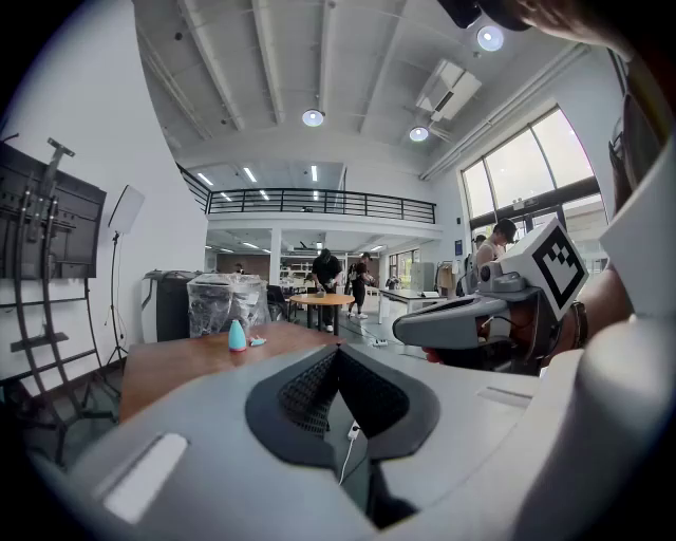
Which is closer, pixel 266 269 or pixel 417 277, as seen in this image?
pixel 417 277

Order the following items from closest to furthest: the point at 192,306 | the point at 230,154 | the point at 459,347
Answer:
the point at 459,347 → the point at 192,306 → the point at 230,154

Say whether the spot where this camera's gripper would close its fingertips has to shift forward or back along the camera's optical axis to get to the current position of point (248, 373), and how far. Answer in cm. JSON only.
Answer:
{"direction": "back", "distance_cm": 4.6}

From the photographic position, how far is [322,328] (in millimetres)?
2649

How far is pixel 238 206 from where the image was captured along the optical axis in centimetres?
412.2

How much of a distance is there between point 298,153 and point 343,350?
5611 mm

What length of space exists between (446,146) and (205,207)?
7579 mm

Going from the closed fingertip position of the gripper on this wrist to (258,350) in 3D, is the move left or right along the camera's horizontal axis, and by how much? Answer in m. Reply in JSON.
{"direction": "left", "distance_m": 0.380}

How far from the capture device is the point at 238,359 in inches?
21.55

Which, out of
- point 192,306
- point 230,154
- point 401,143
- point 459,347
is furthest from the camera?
point 401,143

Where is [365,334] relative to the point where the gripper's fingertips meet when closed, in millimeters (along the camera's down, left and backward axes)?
(1172, -502, -2579)

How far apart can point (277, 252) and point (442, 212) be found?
5235mm

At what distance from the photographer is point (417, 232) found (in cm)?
467.5

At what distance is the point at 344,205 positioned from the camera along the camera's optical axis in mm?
4616

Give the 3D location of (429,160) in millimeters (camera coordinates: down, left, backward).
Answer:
(-3802, -3306, -4662)

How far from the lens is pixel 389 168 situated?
15.520ft

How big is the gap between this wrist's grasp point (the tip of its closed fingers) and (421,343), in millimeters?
63

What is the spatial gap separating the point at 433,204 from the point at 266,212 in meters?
5.34

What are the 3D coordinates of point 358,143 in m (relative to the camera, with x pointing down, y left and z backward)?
(-4.037, -0.699, -4.483)

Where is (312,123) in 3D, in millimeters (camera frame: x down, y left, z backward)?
(-3512, 619, -3133)

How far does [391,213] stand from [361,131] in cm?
285.4

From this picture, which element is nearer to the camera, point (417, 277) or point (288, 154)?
point (288, 154)

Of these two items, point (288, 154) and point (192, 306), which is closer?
point (192, 306)

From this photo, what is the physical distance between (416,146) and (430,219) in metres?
2.65

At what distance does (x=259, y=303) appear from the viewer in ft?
4.02

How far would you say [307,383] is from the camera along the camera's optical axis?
74mm

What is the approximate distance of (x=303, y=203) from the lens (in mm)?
4535
